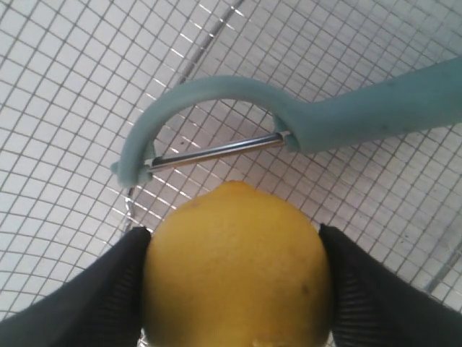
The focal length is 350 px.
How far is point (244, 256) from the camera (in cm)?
9.1
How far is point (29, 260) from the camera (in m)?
0.15
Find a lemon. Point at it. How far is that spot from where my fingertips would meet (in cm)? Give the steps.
Where the fingertips would meet: at (234, 252), depth ≈ 12.0 cm
Lemon: at (236, 267), depth ≈ 9.0 cm
Ahead = object depth - fingertip depth = 9.0 - 12.0 = -3.0 cm
Right of the fingertips ≈ 0.0 cm
Down from the fingertips ≈ -0.4 cm
Total distance = √(ahead² + right² + down²) = √((-3.0)² + 0.0² + (-0.4)²) = 3.0 cm
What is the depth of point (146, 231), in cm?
11.1
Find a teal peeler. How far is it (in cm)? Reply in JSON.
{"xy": [419, 100], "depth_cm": 11.4}
